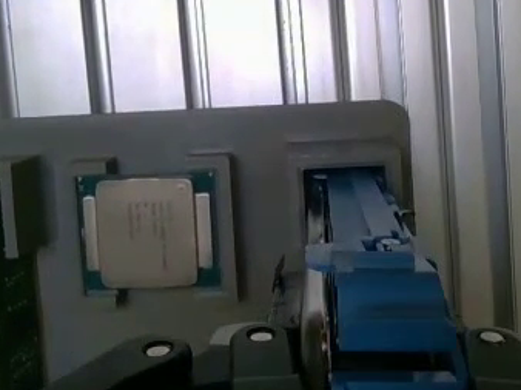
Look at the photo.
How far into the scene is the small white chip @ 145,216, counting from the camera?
22.6 centimetres
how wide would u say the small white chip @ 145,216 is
3.7 centimetres
